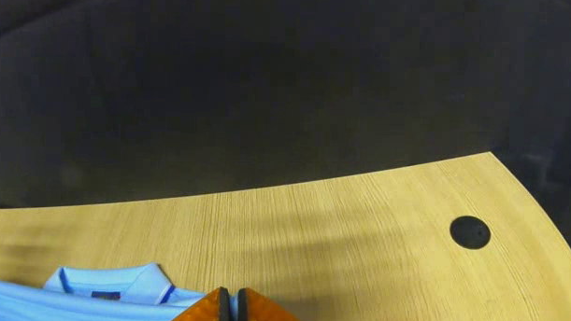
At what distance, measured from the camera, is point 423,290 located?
234mm

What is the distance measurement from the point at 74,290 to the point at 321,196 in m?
0.32

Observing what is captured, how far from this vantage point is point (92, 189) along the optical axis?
33.8 cm

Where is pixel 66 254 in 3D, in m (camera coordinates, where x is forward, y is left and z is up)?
(0.284, 0.267, -0.137)

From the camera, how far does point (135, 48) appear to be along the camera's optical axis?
0.21 m

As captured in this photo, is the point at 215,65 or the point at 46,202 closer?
the point at 215,65

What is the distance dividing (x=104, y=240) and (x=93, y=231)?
28 mm

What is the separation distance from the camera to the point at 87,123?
0.855 feet

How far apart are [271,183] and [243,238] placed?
0.09 m

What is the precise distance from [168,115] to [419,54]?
0.816 feet

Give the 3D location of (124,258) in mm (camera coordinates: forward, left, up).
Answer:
(285, 176, -129)

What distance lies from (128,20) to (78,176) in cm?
24.6

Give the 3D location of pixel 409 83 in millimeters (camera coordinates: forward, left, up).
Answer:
(270, -126, 84)

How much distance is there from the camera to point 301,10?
8.17 inches

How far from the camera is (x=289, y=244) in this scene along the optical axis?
30.0 centimetres

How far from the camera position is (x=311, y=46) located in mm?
232

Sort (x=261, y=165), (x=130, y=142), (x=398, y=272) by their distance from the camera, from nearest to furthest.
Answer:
(x=398, y=272) < (x=130, y=142) < (x=261, y=165)

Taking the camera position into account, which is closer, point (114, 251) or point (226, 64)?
point (226, 64)

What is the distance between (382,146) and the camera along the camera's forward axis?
1.104 ft

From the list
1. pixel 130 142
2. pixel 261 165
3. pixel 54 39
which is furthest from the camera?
pixel 261 165

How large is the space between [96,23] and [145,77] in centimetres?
7.3

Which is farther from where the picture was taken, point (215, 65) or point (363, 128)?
point (363, 128)

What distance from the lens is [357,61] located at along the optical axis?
247 millimetres
